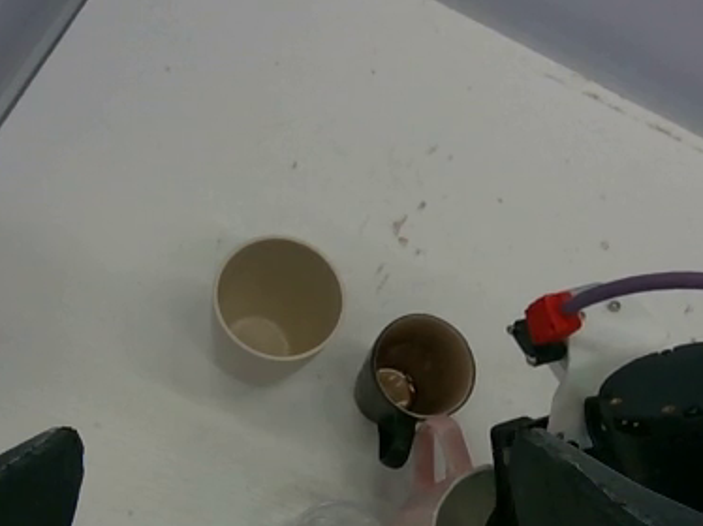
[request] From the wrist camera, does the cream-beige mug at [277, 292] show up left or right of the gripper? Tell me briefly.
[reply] Left!
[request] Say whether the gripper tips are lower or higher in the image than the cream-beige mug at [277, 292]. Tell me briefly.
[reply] In the image, the gripper tips appear lower than the cream-beige mug at [277, 292].
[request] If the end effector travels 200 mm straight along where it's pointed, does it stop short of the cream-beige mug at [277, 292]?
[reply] yes
